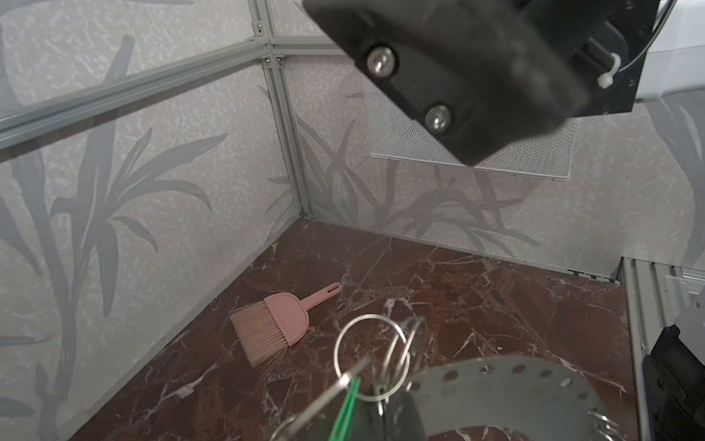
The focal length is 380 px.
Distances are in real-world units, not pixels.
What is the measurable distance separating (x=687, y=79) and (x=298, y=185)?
0.86m

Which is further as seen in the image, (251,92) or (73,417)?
(251,92)

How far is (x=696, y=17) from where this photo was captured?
0.17 metres

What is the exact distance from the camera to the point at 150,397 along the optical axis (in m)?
0.61

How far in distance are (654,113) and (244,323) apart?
2.462ft

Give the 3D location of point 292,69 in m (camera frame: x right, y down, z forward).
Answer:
(-0.129, -0.313, 0.831)

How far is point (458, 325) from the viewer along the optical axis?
624mm

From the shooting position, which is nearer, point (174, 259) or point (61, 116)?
point (61, 116)

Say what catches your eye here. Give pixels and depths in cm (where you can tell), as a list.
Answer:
- key ring (406,363)
- pink brush (278,322): 68.2 cm

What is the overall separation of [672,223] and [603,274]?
0.500 feet

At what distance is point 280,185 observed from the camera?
0.95 meters

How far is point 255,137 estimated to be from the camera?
0.85 m

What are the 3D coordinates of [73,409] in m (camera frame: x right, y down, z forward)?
(-0.415, 0.262, 0.621)

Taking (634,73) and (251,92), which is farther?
(251,92)

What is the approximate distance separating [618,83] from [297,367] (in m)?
0.56

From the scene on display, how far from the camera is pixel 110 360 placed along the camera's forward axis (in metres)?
0.66

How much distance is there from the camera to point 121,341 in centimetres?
66.9

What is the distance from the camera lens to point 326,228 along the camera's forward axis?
2.958 ft
